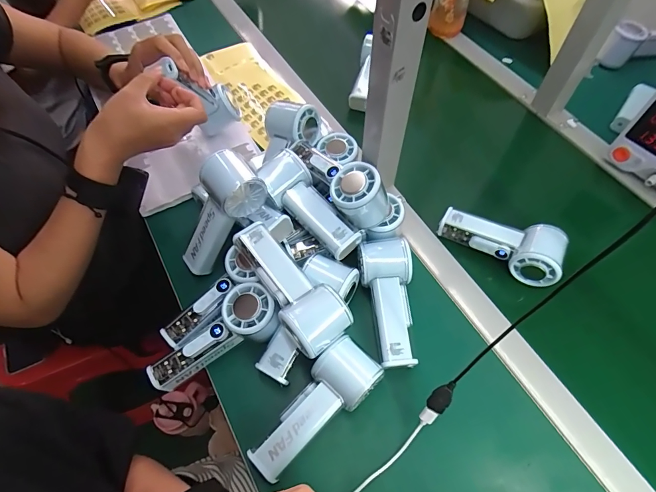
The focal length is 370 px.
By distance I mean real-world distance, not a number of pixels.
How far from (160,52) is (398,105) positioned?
0.299 meters

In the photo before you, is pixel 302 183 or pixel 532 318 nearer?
pixel 302 183

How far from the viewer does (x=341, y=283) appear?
1.362ft

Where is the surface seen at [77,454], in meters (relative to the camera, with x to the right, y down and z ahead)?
(-0.180, 0.151, 0.260)

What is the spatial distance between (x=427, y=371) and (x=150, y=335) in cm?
54.3

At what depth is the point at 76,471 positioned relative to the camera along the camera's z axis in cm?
25.2

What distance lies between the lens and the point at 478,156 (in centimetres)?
102.8

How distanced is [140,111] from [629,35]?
2.675ft

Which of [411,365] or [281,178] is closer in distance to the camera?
[411,365]

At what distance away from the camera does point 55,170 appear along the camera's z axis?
0.483 meters

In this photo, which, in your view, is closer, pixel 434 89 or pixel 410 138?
pixel 434 89

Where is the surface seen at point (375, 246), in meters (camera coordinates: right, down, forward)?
(0.059, 0.001, 0.452)

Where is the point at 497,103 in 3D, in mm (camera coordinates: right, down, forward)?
(405, -336, 906)

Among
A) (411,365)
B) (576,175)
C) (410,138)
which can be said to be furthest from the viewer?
(410,138)

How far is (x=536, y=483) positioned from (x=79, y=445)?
0.415m

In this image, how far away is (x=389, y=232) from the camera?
0.456 metres

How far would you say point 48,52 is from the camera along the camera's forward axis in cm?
61.4

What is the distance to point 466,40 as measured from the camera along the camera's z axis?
79.5 centimetres

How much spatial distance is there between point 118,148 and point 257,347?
0.893 ft

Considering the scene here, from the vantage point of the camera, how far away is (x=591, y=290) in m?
0.745

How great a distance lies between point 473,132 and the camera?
988 mm

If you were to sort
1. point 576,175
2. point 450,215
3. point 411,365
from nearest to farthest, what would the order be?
point 411,365 < point 450,215 < point 576,175

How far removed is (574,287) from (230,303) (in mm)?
725
